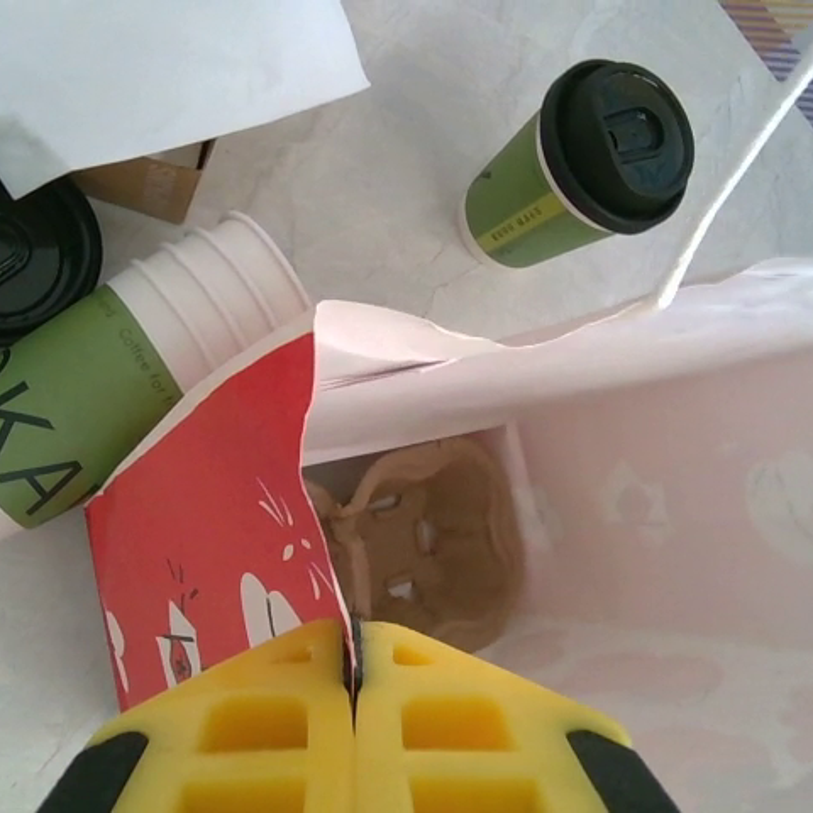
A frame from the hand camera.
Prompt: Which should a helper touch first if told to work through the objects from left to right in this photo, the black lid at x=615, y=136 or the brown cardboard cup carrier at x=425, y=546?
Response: the brown cardboard cup carrier

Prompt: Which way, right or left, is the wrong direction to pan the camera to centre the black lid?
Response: left

